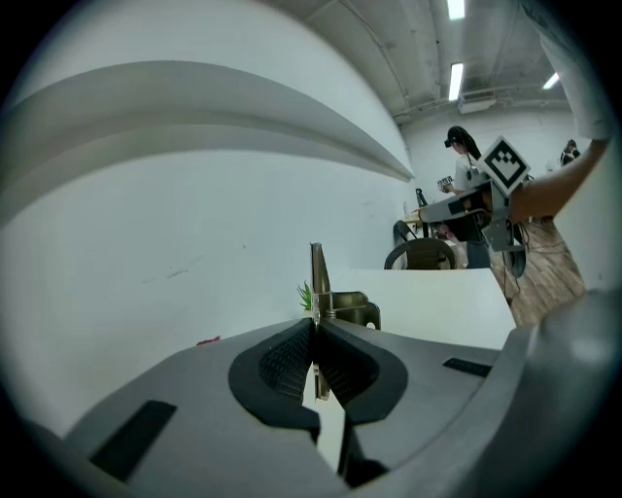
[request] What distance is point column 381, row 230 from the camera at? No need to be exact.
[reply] 47 inches
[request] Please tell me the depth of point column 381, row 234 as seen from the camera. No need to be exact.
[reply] 47 inches
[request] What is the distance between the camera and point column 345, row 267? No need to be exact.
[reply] 29 inches
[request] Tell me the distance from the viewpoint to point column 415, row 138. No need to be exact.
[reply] 126 inches
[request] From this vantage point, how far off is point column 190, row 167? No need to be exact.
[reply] 11 inches
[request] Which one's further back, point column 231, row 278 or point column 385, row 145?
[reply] point column 385, row 145
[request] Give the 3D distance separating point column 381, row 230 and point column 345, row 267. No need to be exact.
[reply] 27 inches
